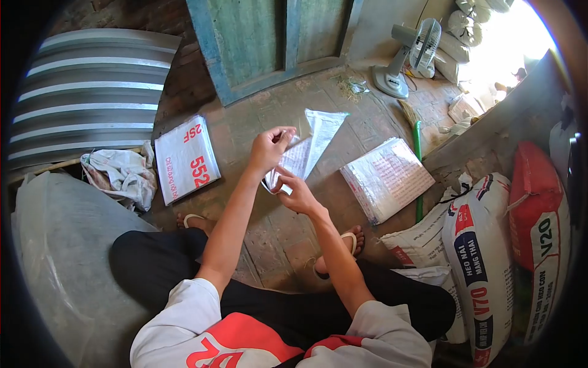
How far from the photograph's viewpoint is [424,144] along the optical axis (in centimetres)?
85.0

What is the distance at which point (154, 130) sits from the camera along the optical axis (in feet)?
2.543

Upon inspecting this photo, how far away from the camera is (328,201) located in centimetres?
74.8

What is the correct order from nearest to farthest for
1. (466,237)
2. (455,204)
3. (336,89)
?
(466,237)
(455,204)
(336,89)

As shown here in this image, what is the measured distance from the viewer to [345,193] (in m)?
0.768

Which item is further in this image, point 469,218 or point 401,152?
point 401,152

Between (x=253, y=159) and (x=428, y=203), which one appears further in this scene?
(x=428, y=203)

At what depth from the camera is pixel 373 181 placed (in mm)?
688

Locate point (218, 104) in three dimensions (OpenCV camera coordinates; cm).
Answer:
(-41.7, -41.3, 87.8)

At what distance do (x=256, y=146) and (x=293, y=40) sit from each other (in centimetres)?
62.5

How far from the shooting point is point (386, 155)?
729mm

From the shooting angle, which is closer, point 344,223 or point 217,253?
point 217,253

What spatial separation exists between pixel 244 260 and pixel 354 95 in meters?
0.966

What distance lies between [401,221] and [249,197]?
686mm

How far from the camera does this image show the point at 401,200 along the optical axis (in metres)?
0.660

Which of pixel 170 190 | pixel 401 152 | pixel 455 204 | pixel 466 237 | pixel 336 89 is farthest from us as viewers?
pixel 336 89

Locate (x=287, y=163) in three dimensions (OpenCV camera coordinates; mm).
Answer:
(-29, -63, 612)

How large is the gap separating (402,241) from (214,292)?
56.0cm

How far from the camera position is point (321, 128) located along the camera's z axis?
26.41 inches

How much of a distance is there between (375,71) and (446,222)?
3.166ft

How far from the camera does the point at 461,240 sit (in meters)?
0.324

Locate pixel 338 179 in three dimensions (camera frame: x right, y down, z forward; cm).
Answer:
(17.3, -1.2, 77.8)

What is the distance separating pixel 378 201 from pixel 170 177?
861 millimetres
